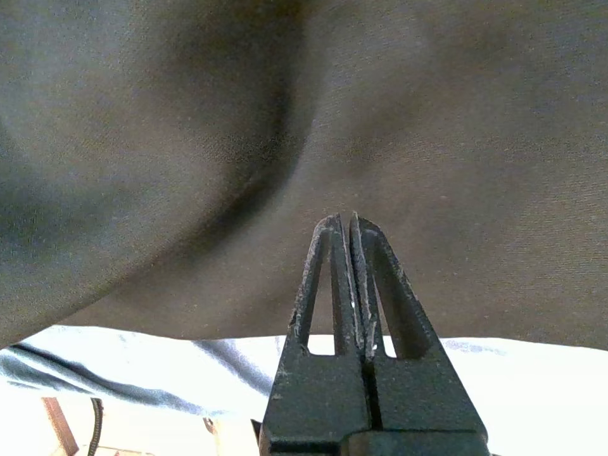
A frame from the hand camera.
What depth would a depth sensor at the camera report for the point at (x=384, y=208)? Answer in a sentence.
The z-distance from the camera to the point at (x=384, y=208) is 164 mm.

I'd like to know which is nearer the camera: the point at (x=0, y=365) or the point at (x=600, y=265). Answer in a sentence.
Checking the point at (x=0, y=365) against the point at (x=600, y=265), the one with less depth is the point at (x=600, y=265).

Out of the point at (x=501, y=434) and the point at (x=471, y=273), which is closer in? Answer in a sentence.
Comparing the point at (x=501, y=434) with the point at (x=471, y=273), the nearer to the camera is the point at (x=471, y=273).

which of the point at (x=128, y=401) and the point at (x=539, y=410) does the camera see from farther away
Answer in a sentence.
Given the point at (x=128, y=401) and the point at (x=539, y=410), the farther one from the lens is the point at (x=128, y=401).

If you stretched a string from the point at (x=539, y=410) straight to the point at (x=384, y=208), how long would it be? Answer in a sentence.
The 3D distance between the point at (x=539, y=410) and the point at (x=384, y=208) comes to 156 mm.

Compute the norm of the vector from the point at (x=128, y=401) to the point at (x=471, y=273). Answer in a sentence.
The distance from the point at (x=128, y=401) to the point at (x=471, y=273) is 302 mm.

